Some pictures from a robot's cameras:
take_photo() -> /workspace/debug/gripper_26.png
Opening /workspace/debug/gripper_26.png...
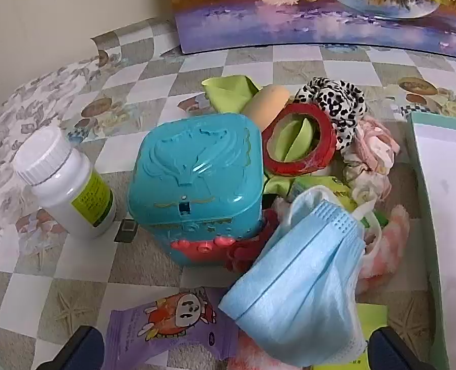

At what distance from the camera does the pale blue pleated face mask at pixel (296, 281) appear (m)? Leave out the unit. 0.136
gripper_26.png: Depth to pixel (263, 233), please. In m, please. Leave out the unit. 0.193
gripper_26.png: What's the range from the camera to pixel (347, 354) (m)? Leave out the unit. 0.133
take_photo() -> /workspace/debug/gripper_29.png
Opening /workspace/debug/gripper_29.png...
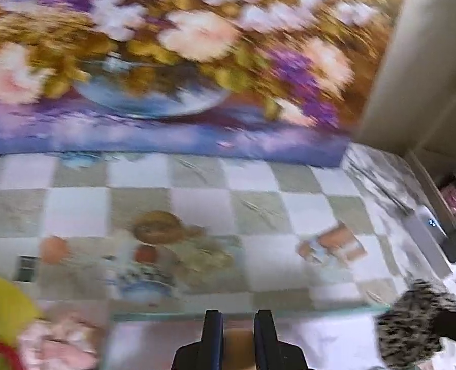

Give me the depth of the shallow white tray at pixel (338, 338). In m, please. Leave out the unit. 0.271
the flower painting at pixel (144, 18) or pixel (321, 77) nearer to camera flower painting at pixel (144, 18)
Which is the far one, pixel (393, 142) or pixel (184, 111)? pixel (393, 142)
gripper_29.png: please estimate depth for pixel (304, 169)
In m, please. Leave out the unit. 0.428
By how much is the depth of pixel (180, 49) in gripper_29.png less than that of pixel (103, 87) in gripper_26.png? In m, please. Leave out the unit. 0.156
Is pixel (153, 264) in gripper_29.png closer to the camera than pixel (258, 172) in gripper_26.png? no
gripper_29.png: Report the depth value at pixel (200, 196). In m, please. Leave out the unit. 0.343
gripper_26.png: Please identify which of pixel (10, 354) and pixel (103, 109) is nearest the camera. pixel (10, 354)
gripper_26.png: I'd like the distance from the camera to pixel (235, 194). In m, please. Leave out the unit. 0.165
